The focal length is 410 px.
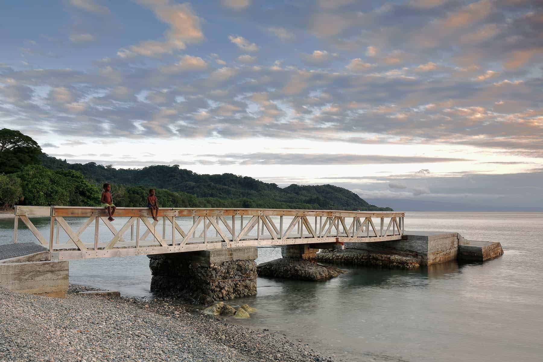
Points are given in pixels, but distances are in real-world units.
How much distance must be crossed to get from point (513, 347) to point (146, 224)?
1188cm

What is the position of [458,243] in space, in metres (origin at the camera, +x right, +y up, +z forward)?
(13.60, -4.56, 30.06)

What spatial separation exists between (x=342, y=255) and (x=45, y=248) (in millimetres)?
18939

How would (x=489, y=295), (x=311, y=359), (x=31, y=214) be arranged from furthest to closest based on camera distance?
(x=489, y=295) → (x=31, y=214) → (x=311, y=359)

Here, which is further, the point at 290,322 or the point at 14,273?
the point at 290,322

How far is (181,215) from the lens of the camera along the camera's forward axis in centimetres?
1483

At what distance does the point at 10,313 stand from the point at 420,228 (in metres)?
75.8

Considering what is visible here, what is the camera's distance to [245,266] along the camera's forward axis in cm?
1611

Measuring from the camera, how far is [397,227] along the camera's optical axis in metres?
26.8

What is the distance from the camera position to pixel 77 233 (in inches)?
501

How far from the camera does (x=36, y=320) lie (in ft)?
24.7

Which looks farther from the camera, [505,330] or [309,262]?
[309,262]

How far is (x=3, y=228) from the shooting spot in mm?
43844

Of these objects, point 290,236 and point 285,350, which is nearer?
point 285,350

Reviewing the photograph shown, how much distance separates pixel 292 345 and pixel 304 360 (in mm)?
1237

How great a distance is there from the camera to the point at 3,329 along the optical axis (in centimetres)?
647

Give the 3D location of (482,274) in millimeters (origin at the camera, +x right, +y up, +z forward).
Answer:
(12539, -5538, 24578)

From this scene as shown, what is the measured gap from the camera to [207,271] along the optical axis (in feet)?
49.4

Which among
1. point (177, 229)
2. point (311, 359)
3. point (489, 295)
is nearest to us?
point (311, 359)

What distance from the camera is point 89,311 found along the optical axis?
9641mm

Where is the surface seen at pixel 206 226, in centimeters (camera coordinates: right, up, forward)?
(-253, -177, 1602)

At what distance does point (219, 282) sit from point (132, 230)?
417 centimetres

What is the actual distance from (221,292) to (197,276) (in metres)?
1.09
